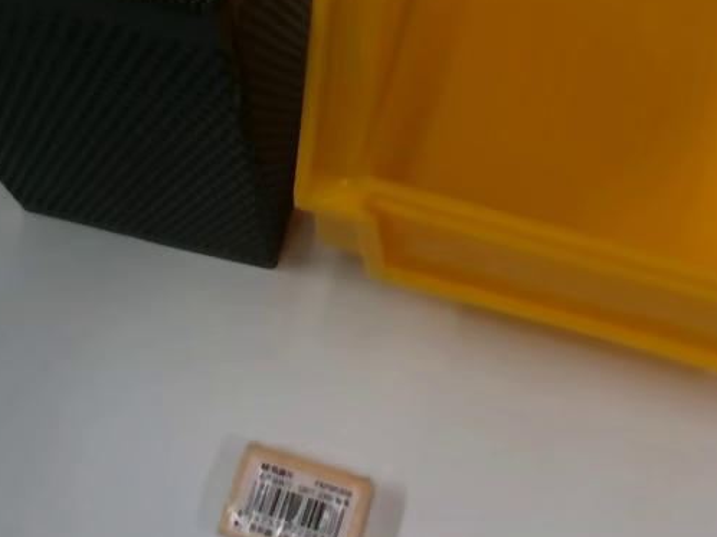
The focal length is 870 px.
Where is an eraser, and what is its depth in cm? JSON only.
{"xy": [297, 507], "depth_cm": 20.3}
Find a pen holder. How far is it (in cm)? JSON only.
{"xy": [104, 88], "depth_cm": 16.3}
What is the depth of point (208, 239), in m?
0.226
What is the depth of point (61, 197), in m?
0.225
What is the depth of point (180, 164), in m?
0.188
